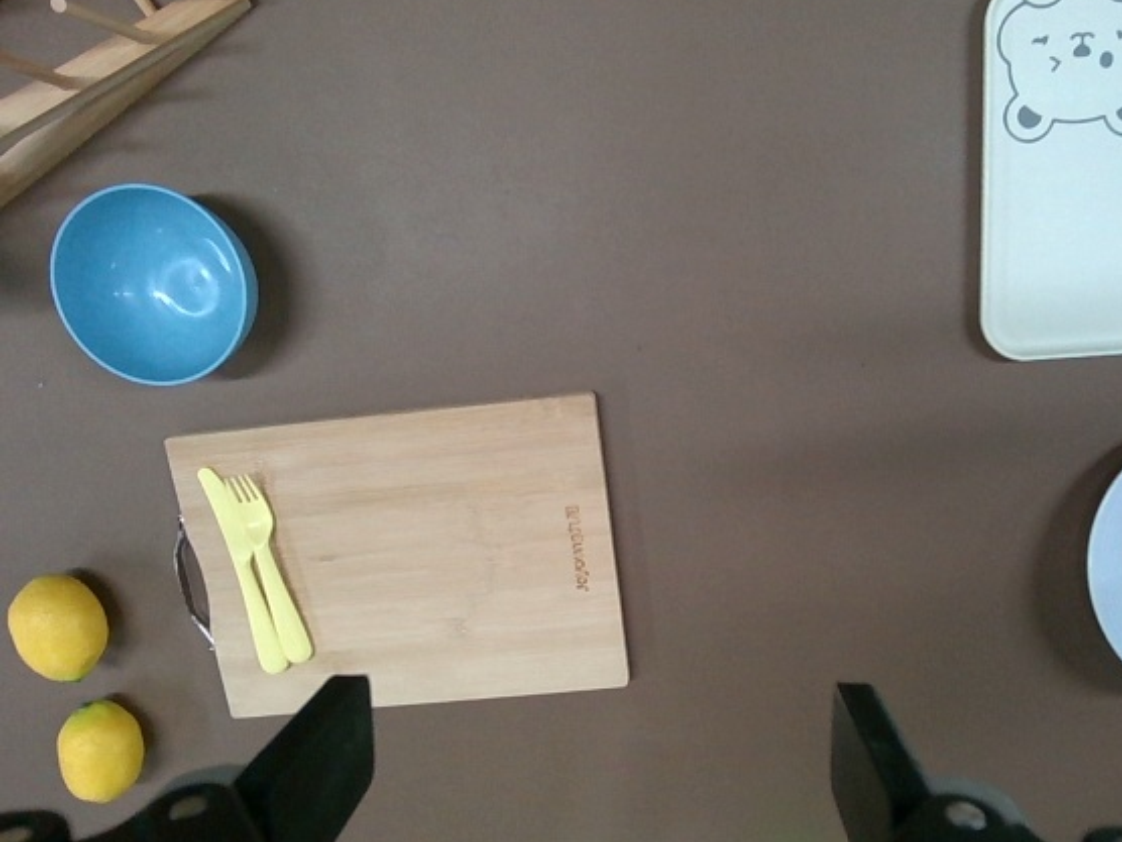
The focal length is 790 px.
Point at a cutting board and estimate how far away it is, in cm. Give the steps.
Position in the image: (446, 548)
Edges: (204, 581), (609, 539)
Apparent size = sqrt((609 - 204)**2 + (581 - 539)**2) = 407 px
Real size ~ 32.4 cm
Depth = focal length * real size / apparent size = 790 * 32.4 / 407 = 62.9 cm
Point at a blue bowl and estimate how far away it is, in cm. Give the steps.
Position in the image: (150, 275)
Edges: (84, 350), (216, 218)
Apparent size = sqrt((216 - 84)**2 + (350 - 218)**2) = 187 px
Real size ~ 13.2 cm
Depth = focal length * real size / apparent size = 790 * 13.2 / 187 = 55.8 cm
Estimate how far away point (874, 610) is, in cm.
62.5
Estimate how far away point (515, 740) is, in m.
0.652
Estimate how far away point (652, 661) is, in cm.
63.6
